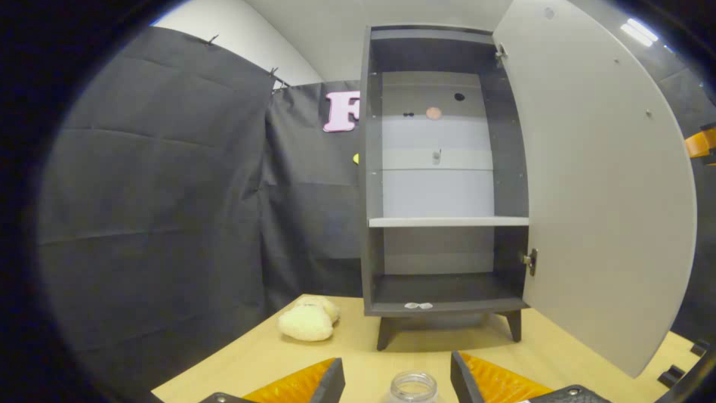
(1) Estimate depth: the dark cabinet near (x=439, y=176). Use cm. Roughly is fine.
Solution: 77 cm
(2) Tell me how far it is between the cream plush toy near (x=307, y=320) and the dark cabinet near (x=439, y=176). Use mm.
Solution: 643 mm
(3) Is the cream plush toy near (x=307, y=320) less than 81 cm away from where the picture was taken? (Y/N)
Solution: Y
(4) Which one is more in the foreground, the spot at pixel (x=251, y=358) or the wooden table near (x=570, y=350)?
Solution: the wooden table near (x=570, y=350)
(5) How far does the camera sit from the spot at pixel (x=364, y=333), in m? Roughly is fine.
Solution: 0.56 m
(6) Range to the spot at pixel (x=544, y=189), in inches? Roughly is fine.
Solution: 14 in
